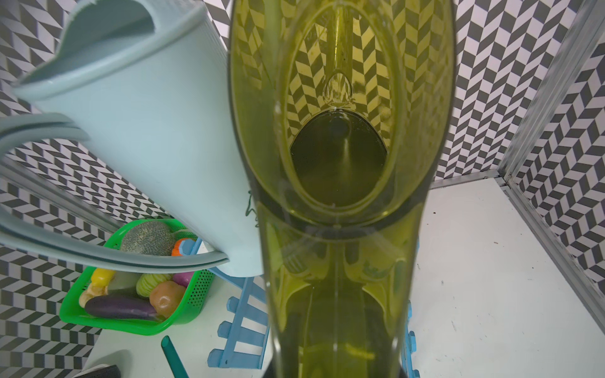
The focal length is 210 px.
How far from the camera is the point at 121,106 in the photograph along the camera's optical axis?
0.102 metres

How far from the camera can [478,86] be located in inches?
16.42

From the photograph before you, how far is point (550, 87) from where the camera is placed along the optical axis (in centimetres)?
40.7

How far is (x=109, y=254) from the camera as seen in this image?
138 mm

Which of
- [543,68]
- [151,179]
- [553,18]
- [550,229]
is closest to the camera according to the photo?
[151,179]

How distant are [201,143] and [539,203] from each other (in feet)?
2.384

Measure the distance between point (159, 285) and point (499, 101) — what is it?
829 mm

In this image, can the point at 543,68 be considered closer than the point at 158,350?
Yes

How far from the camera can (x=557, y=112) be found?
0.428 meters

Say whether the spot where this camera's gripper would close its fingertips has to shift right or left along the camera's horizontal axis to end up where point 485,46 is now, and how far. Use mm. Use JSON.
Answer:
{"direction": "right", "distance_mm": 300}

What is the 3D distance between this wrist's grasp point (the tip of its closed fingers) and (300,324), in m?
0.038

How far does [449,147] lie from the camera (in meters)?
0.518

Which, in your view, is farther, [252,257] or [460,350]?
[460,350]

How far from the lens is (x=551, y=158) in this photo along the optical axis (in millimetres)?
457

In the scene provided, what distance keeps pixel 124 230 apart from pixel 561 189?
113.0 centimetres

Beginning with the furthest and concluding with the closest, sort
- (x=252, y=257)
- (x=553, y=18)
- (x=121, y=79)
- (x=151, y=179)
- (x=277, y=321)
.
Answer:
(x=553, y=18) → (x=252, y=257) → (x=151, y=179) → (x=121, y=79) → (x=277, y=321)

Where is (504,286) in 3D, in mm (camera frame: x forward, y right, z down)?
(414, 381, 169)

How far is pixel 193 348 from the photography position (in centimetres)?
47.8

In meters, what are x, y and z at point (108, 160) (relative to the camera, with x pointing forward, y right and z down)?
(0.124, -0.118, -0.018)

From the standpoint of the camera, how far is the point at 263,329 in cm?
46.6

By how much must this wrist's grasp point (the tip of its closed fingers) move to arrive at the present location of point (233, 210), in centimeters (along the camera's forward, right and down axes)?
(8.0, -6.8, -3.8)

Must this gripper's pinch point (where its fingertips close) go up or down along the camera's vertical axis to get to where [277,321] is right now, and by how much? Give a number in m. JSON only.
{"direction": "up", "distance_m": 0.018}

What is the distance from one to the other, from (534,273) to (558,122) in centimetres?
29.0

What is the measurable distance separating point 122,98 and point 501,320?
584 millimetres

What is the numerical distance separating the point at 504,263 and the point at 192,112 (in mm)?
591

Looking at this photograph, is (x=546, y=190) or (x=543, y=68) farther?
(x=546, y=190)

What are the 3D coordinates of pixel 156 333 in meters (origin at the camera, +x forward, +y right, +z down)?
(0.433, -0.317, 0.267)
